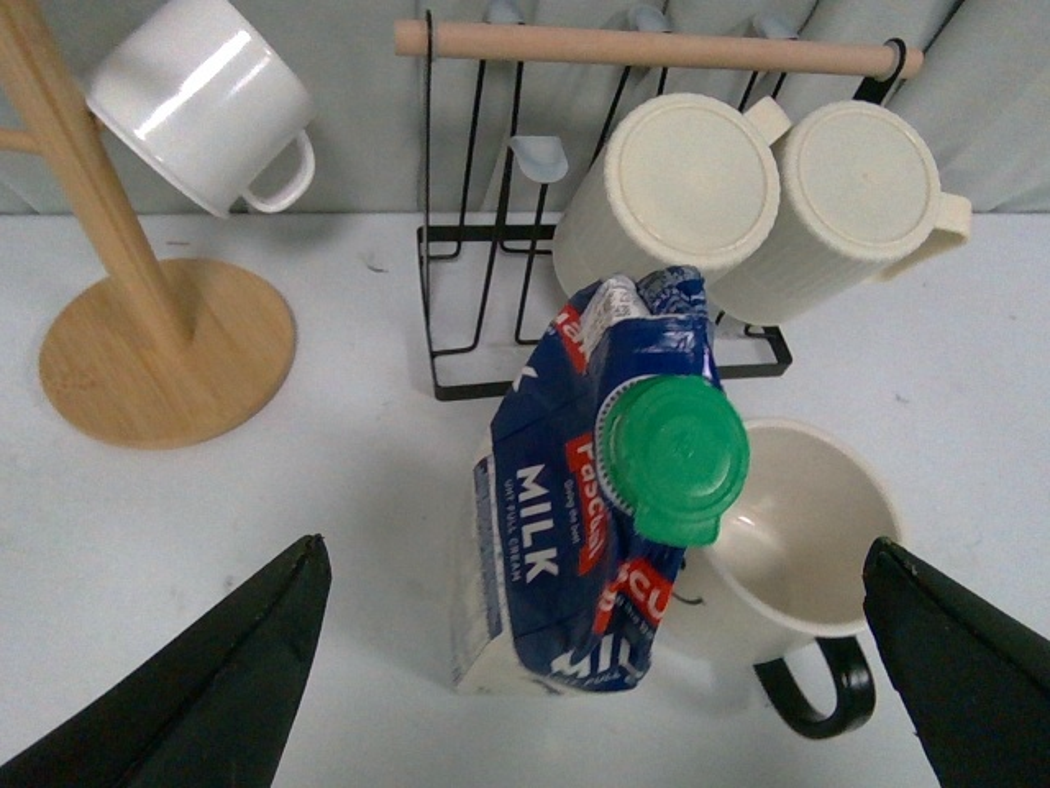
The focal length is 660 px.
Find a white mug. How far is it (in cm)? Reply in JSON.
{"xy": [205, 99], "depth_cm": 24.9}
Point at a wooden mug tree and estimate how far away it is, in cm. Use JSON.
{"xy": [166, 337], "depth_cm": 33.4}
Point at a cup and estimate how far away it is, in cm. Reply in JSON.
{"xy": [812, 532], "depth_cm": 32.1}
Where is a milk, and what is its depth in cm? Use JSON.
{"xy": [566, 550], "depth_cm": 19.1}
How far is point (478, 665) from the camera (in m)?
0.237
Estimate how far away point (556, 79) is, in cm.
33.5
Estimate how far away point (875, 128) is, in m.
0.285
